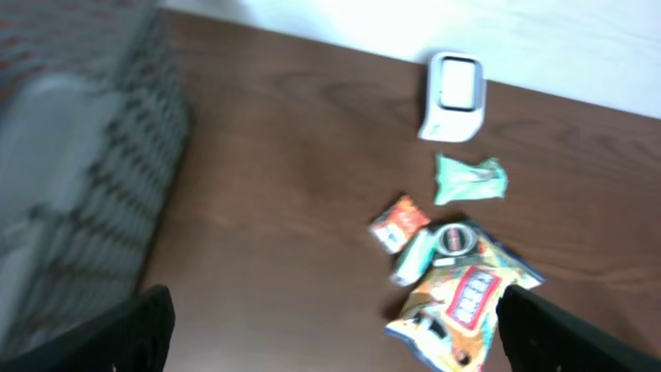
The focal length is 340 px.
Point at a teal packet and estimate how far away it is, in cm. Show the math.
Position in the image: (469, 182)
Edges: (436, 179), (507, 182)
Size in pixels = sqrt((507 - 436)**2 + (182 - 179)**2) = 71 px
Actual size ~ 11.7 cm
Depth = focal length * actual size / size in pixels = 340 * 11.7 / 71 = 56.0 cm
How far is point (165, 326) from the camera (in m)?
0.095
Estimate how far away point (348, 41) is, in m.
0.584
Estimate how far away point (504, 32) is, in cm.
51.9
